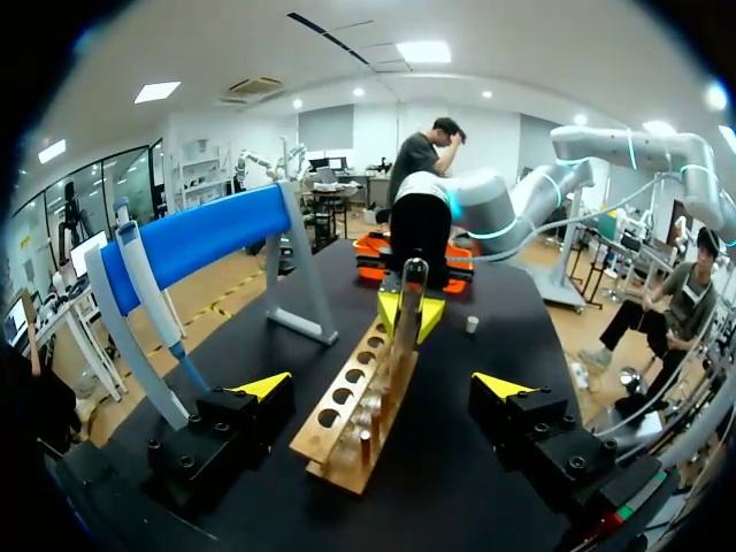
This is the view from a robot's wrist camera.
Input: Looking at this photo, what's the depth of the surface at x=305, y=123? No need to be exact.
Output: 5.06 m.
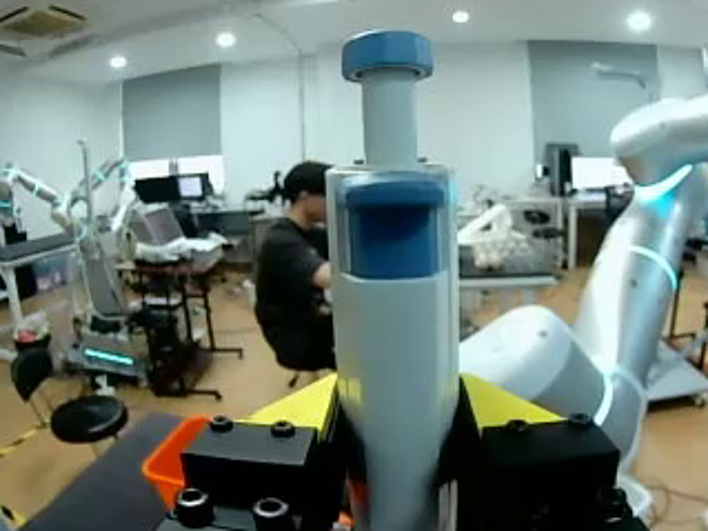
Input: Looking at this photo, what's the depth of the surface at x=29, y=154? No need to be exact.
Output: 4.34 m.
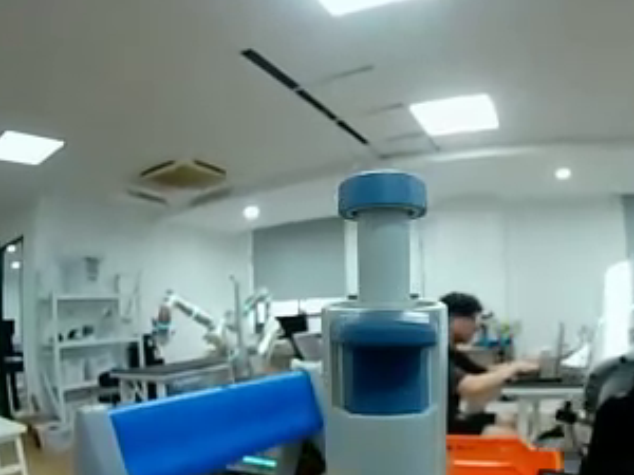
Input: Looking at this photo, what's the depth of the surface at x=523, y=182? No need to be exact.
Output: 4.65 m.
